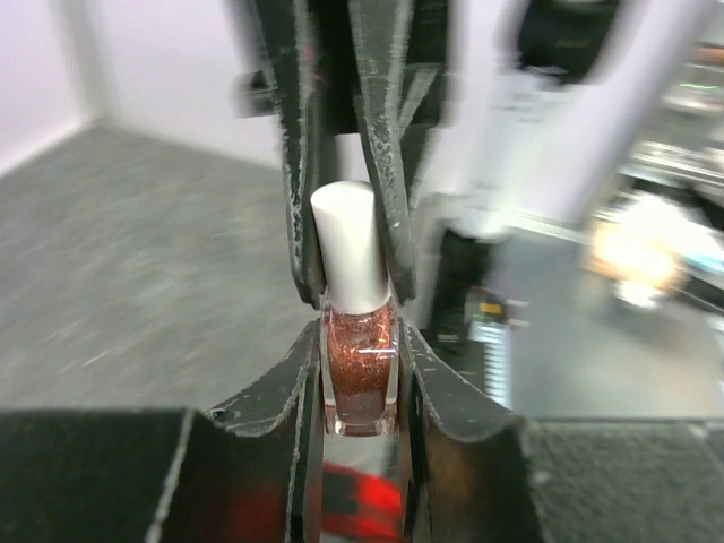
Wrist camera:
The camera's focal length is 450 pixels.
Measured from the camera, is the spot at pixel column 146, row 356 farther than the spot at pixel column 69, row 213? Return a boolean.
False
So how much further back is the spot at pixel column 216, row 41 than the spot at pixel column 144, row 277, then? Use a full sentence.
From the viewpoint, the spot at pixel column 216, row 41 is farther than the spot at pixel column 144, row 277 by approximately 16.4 cm.
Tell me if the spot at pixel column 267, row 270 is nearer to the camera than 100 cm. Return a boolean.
True
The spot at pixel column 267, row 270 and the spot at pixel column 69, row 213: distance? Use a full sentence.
Measured in 3D, the distance from the spot at pixel column 267, row 270 to the spot at pixel column 69, row 213 is 33.3 cm.
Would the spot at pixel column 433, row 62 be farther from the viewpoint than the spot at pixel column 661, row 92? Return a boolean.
False
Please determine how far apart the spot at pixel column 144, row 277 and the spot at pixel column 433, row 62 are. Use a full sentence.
Between the spot at pixel column 144, row 277 and the spot at pixel column 433, row 62, the distance is 58.4 cm.
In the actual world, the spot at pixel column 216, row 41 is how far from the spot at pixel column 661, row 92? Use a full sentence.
The spot at pixel column 216, row 41 and the spot at pixel column 661, row 92 are 75.2 cm apart.
